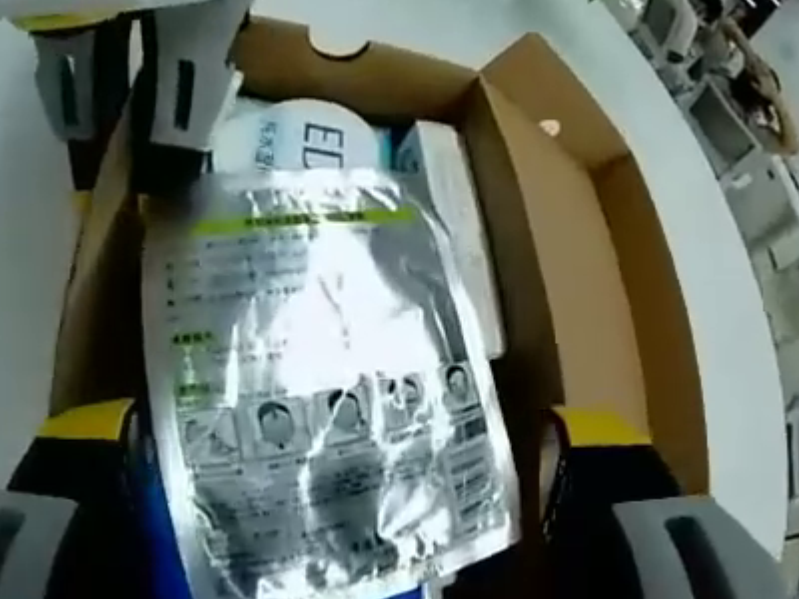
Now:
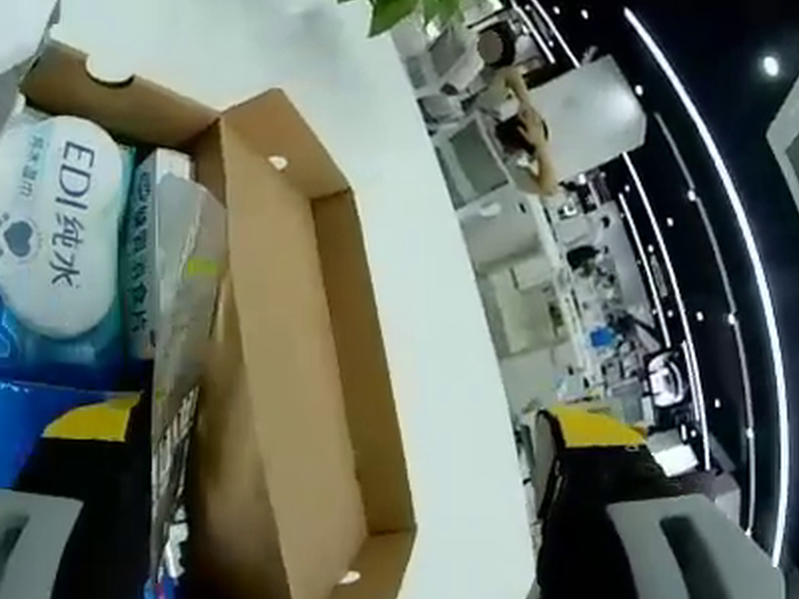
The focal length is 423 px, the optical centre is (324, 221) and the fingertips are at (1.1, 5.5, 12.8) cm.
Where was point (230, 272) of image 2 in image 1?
[533, 250]
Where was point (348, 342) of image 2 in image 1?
[646, 328]
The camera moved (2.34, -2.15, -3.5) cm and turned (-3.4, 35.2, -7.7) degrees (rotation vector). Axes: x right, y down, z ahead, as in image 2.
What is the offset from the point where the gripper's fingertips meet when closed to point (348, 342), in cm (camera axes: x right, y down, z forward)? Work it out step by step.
In image 1: (646, 328)
Lens distortion: too large to triangulate
Depth by eye ≈ 31.8 cm
Right of the camera ≈ 1.9 cm
Down from the camera ≈ 9.3 cm
From the fingertips = (right, down, depth) - fingertips = (1.9, 9.3, 31.8) - (1.1, 5.5, 12.8) = (0.8, 3.8, 19.0) cm
Between the fingers? no
